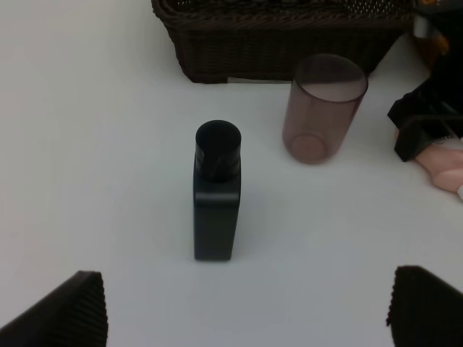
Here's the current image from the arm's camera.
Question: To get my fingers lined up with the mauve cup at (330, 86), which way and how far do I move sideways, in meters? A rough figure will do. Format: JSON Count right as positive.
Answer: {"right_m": 0.09}

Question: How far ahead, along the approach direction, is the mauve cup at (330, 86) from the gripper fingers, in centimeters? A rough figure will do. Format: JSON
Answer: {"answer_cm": 31}

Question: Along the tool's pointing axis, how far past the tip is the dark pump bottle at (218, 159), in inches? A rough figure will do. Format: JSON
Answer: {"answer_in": 6}

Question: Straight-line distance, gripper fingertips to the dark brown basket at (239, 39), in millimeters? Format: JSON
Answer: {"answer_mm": 386}

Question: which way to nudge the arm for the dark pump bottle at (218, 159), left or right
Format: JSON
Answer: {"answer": "left"}

